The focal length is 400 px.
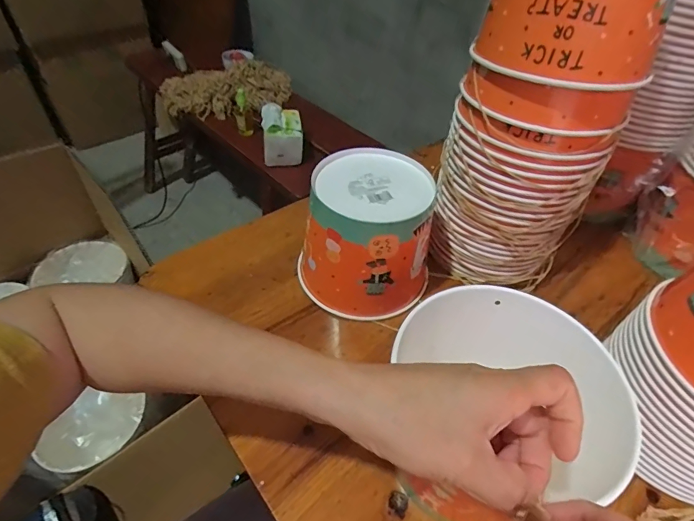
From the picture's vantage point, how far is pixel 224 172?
1672mm

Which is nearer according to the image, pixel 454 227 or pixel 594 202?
pixel 454 227

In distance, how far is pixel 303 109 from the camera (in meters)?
1.294

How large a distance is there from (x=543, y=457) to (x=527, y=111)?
29.6 cm

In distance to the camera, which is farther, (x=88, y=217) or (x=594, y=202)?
(x=88, y=217)

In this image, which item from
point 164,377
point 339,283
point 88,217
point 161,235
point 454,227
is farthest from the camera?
point 161,235

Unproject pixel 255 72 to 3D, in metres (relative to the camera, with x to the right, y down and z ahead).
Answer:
(-0.283, -0.578, 1.241)

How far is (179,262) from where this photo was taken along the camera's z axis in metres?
0.495

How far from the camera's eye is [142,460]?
0.597m

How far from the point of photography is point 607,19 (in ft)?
1.032

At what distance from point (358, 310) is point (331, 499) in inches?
7.45

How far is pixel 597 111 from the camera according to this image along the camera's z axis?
0.364 meters

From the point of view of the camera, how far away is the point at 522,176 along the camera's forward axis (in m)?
0.410

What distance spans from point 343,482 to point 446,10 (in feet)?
3.498

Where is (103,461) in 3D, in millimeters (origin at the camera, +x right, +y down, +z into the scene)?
(-348, 287, 576)

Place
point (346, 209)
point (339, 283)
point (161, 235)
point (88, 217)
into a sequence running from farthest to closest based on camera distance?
point (161, 235) > point (88, 217) > point (339, 283) > point (346, 209)

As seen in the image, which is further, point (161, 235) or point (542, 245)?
point (161, 235)

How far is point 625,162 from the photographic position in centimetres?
53.9

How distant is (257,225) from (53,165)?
15.24 inches

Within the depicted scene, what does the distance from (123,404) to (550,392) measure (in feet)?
2.233

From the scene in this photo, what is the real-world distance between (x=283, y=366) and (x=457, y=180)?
0.325 meters

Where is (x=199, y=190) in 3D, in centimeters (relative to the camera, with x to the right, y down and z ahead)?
(-60.0, -28.4, 163.6)

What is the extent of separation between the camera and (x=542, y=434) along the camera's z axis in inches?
8.95
